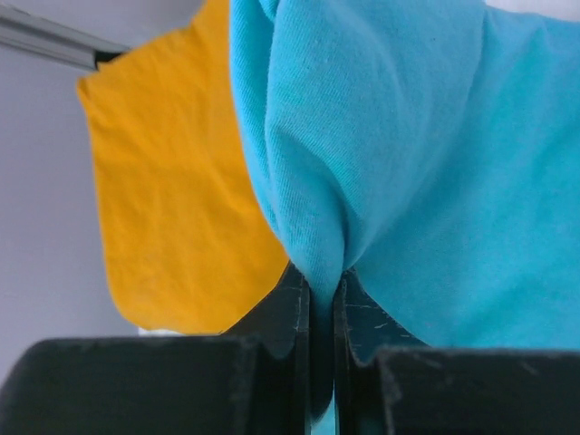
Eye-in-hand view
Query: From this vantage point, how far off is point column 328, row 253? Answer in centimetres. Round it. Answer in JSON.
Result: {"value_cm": 11}
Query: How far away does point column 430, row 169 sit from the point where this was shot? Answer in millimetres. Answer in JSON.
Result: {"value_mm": 160}
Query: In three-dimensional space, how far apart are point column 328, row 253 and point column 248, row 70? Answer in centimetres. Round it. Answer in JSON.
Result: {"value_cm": 6}
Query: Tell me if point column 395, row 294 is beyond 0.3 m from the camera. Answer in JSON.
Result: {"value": false}
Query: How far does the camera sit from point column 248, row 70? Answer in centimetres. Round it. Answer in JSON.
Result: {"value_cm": 12}
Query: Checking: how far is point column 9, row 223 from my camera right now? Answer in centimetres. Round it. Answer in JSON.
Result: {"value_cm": 41}
